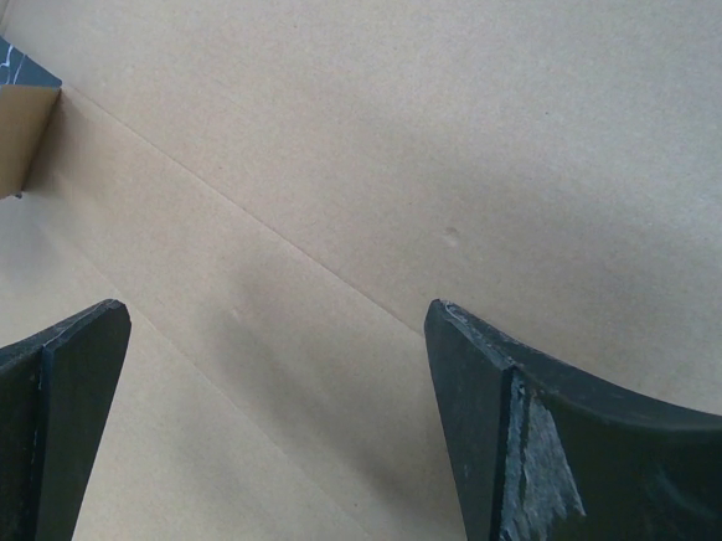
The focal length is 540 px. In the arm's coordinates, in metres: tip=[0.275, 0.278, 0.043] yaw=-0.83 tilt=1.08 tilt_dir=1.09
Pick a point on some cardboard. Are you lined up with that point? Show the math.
Cardboard: pixel (371, 130)
Spot straight below the gripper: (322, 311)
Error right in the image ≈ 0.019 m
Error up in the image ≈ 0.055 m
Image right, in the arm's axes = (cos(yaw), sin(yaw)) = (cos(-0.83), sin(-0.83)) = (0.675, -0.738)
Image up, in the arm's axes = (-sin(yaw), cos(yaw)) = (0.738, 0.675)
Move = error right × image right + error up × image up = 0.019 × (0.675, -0.738) + 0.055 × (0.738, 0.675) = (0.053, 0.023) m
Target = tip + move = (0.275, 0.278) + (0.053, 0.023) = (0.328, 0.301) m
Distance to move = √(0.053² + 0.023²) = 0.058 m
Lined up (within 0.02 m)? 0.058 ≥ 0.02, so no
